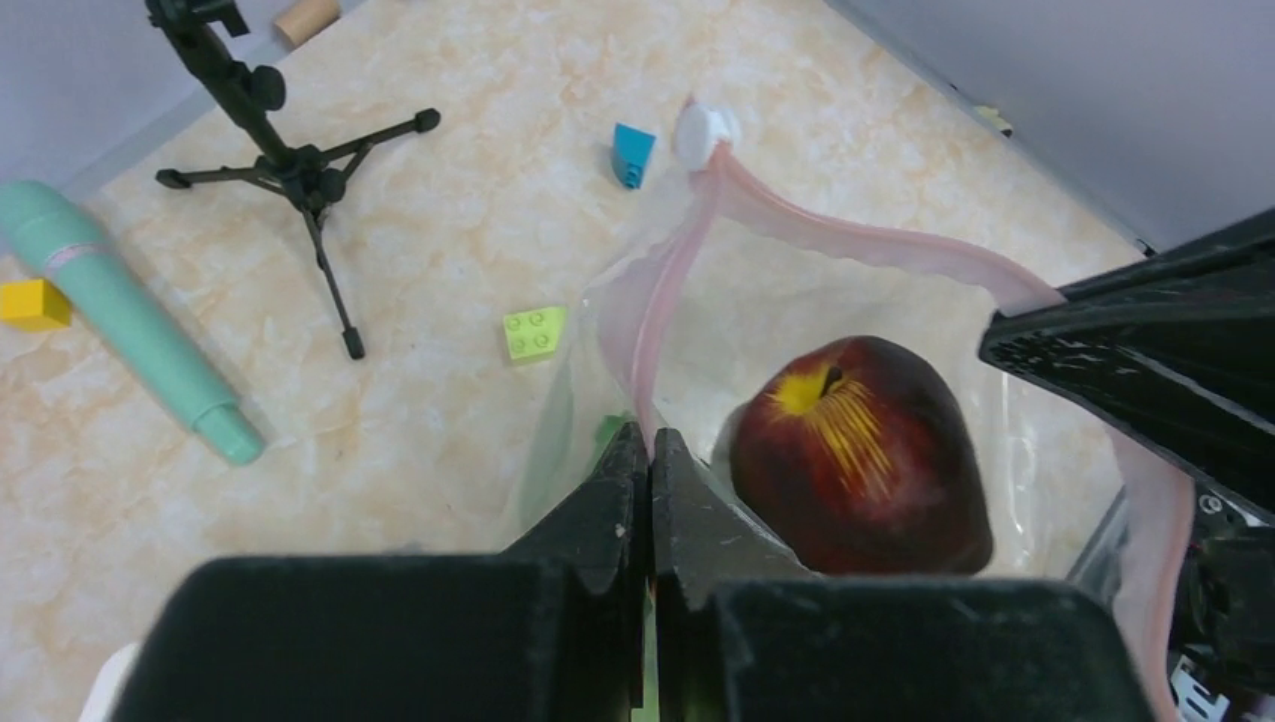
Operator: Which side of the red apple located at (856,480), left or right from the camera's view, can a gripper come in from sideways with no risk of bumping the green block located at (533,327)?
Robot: right
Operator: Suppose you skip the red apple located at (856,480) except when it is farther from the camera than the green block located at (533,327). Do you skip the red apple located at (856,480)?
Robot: yes
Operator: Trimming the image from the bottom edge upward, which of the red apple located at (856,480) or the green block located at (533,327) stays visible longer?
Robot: the green block
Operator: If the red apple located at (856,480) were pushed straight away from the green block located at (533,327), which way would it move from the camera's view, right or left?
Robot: right
